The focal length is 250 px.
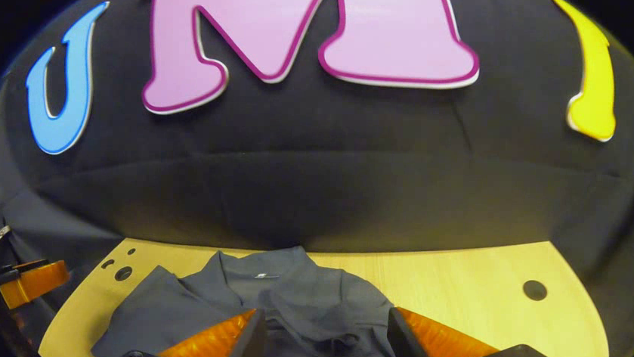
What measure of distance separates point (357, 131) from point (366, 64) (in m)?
0.081

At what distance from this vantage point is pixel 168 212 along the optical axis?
368 mm

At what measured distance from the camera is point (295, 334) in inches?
9.92

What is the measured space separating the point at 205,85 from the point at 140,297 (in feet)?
1.352

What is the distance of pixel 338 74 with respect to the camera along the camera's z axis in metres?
0.210

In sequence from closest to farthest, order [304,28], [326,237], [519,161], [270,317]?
[304,28] → [519,161] → [270,317] → [326,237]

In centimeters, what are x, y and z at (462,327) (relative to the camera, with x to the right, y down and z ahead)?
(20.2, 22.0, 22.6)

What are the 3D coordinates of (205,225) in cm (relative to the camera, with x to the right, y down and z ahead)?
(-19.7, 8.8, 38.6)

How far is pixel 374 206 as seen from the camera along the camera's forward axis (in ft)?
1.051

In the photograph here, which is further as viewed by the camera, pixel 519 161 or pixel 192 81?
pixel 519 161

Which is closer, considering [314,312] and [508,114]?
[508,114]

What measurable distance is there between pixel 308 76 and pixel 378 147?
11.4 centimetres

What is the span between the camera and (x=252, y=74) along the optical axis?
21.4 centimetres

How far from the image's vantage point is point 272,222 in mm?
363

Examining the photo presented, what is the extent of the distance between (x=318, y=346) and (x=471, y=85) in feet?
1.252

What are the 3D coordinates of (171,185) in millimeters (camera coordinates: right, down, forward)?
(-219, 5, 320)

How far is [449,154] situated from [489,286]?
0.258 m

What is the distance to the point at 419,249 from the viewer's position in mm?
387

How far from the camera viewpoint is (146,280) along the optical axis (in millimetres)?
345

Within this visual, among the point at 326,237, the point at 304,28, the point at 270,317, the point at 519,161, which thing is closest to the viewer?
the point at 304,28

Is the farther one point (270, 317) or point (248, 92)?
point (270, 317)

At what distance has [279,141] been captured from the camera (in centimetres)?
26.4

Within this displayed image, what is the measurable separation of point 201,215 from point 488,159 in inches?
17.12
